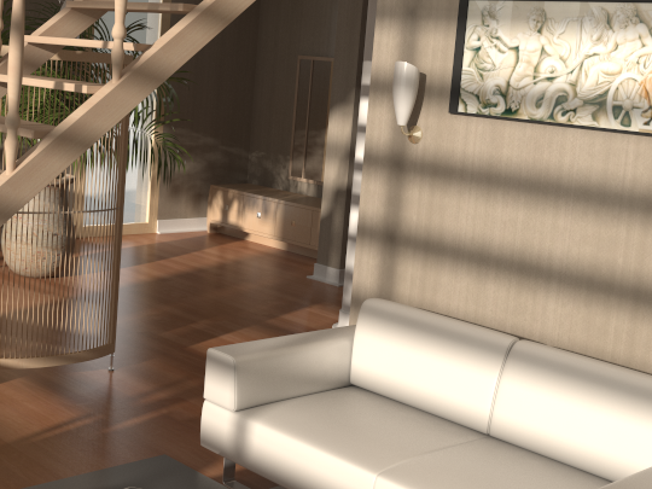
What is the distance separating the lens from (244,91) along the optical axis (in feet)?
33.8

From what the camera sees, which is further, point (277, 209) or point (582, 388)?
point (277, 209)

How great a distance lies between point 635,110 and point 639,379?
3.32 ft

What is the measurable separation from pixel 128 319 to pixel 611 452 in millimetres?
3768

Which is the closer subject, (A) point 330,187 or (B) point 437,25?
(B) point 437,25

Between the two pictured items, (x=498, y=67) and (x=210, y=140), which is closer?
(x=498, y=67)

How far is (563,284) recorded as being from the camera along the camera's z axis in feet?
13.9

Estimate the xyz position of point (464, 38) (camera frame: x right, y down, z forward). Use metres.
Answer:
(0.58, -0.86, 4.47)

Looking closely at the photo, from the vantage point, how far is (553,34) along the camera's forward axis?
418 centimetres

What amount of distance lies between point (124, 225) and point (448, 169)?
18.1 ft

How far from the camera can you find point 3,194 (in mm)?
3661

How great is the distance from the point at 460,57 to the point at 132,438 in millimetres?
2156

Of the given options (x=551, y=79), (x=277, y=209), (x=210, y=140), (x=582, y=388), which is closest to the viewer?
(x=582, y=388)

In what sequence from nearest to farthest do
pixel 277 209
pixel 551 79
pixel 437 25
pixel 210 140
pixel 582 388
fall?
pixel 582 388
pixel 551 79
pixel 437 25
pixel 277 209
pixel 210 140

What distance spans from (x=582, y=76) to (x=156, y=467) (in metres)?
2.14

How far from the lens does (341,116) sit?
8136 mm

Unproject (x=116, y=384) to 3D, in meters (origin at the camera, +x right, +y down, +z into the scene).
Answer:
(-1.05, 0.70, 5.37)

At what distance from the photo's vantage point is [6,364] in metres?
5.12

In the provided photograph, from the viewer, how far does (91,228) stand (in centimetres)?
934

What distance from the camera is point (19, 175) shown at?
369cm

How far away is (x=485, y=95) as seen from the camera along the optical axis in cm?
443

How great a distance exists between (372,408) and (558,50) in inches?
61.3

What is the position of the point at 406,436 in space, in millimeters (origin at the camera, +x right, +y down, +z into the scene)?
(280, 671, 3814)
